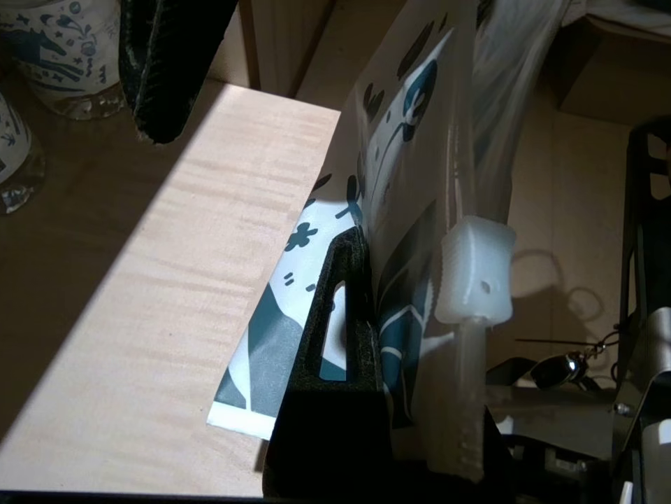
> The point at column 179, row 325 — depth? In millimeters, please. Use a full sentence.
Along the camera's viewing axis, the point at column 179, row 325 is 230 mm out.
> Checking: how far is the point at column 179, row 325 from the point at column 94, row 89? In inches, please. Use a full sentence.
The vector from the point at column 179, row 325 to the point at column 94, row 89 has a length of 6.3 in.
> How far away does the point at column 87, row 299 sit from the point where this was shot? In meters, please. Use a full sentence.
From where the picture was taken, the point at column 87, row 299 is about 0.234 m away.
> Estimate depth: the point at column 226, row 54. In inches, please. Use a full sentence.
The camera sees the point at column 226, row 54 at a depth of 11.8 in.
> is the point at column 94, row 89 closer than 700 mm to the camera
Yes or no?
yes
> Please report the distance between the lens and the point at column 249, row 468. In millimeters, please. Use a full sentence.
Seen from the camera, the point at column 249, row 468 lies at a depth of 200 mm.
